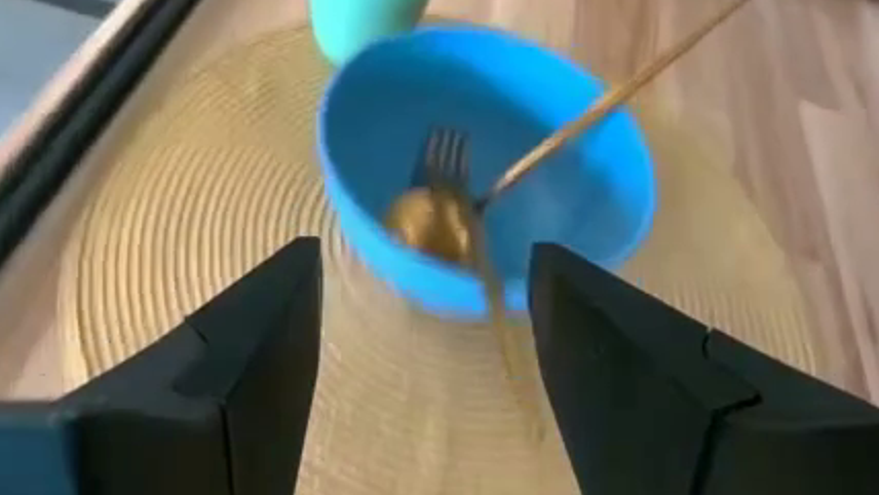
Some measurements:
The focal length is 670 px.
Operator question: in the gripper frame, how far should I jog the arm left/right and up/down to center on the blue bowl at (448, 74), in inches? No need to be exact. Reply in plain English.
The sideways and vertical offset from the gripper's axis to the blue bowl at (448, 74) is 1 in to the right and 1 in down.
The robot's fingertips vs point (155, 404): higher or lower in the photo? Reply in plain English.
In the photo, the robot's fingertips appear higher than point (155, 404).
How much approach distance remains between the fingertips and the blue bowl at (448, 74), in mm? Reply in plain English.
Along where the gripper points, the separation between its tips and the blue bowl at (448, 74) is 249 mm.
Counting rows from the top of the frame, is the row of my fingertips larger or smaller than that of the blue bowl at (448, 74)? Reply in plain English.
The row number is larger for the fingertips.
